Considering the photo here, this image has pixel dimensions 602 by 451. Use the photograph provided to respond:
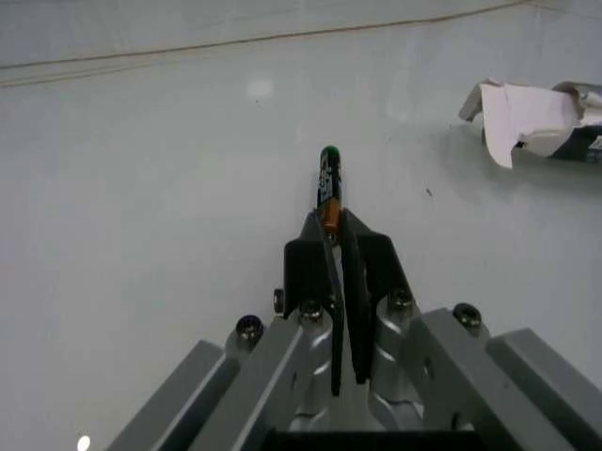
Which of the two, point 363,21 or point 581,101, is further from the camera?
point 363,21

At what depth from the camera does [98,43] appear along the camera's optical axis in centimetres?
23.4

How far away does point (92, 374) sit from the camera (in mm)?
90

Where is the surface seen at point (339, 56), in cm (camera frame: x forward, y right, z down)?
(19.4, 2.6, -8.3)

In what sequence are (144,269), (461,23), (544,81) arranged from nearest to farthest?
(144,269) < (544,81) < (461,23)

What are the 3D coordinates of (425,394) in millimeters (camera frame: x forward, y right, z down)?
(78, 33, 32)

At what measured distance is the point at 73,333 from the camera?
0.321 ft

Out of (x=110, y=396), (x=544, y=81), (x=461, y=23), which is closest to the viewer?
(x=110, y=396)

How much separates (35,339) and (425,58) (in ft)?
0.70

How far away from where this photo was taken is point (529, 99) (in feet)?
0.45

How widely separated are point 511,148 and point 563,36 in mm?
117

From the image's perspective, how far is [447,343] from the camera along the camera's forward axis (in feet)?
0.23

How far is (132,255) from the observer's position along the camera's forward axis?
0.11 metres

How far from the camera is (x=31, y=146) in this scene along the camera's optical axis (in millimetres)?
160

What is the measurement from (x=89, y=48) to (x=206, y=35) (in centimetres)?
9.1

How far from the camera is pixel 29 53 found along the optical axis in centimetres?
23.1

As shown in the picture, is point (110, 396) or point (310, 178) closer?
point (110, 396)

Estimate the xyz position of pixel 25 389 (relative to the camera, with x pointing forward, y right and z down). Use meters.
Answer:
(0.089, -0.081, 0.035)

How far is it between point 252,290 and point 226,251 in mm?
18

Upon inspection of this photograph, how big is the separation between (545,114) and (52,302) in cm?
20.6

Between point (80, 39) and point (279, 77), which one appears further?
point (80, 39)

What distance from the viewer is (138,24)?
252 mm

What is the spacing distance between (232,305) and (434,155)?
0.10 m
